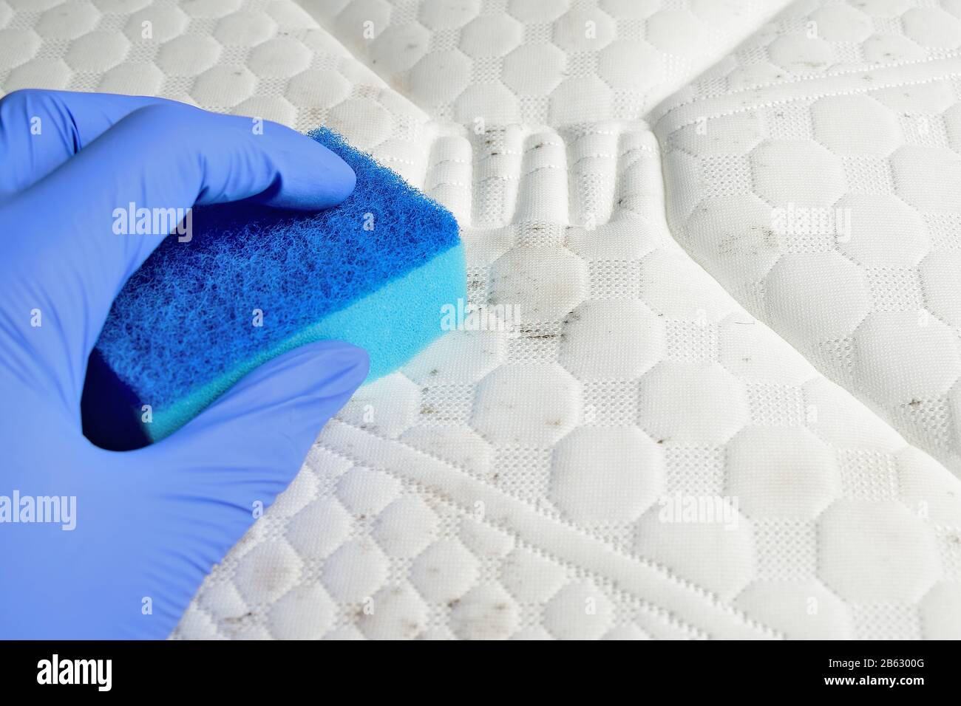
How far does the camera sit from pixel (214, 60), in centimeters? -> 38.6 cm from the camera.
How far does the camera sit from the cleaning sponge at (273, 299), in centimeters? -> 29.2 cm from the camera.
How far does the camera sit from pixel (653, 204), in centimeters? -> 34.1 cm from the camera.
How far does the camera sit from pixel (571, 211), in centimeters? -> 34.4 cm from the camera.
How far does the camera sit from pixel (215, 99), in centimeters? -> 37.2 cm from the camera.
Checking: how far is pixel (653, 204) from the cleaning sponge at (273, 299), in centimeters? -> approx 10.5 cm
